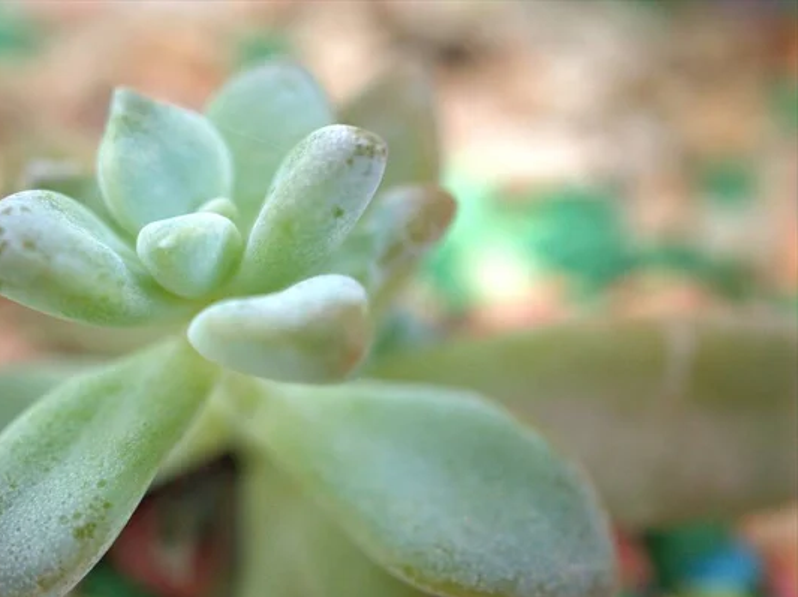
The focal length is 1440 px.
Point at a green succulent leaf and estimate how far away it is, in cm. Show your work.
Position in the image: (443, 491)
Opposite edges: (240, 380), (614, 581)
Span in pixels = sqrt((614 - 240)^2 + (581 - 380)^2) = 425 px
Actual span ≈ 2.9 cm
Distance from the camera = focal length * actual span / span in pixels = 1440 * 2.9 / 425 = 9.8 cm
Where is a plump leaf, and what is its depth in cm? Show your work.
Position in the image: (647, 406)
Opposite edges: (387, 361), (797, 439)
Span in pixels = sqrt((797 - 387)^2 + (439 - 361)^2) = 417 px
Actual span ≈ 3.3 cm
Distance from the camera = focal length * actual span / span in pixels = 1440 * 3.3 / 417 = 11.4 cm
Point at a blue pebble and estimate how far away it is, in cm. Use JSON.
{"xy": [726, 569], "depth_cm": 12.1}
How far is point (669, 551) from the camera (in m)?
0.12
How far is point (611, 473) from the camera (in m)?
0.11
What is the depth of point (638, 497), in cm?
11.2
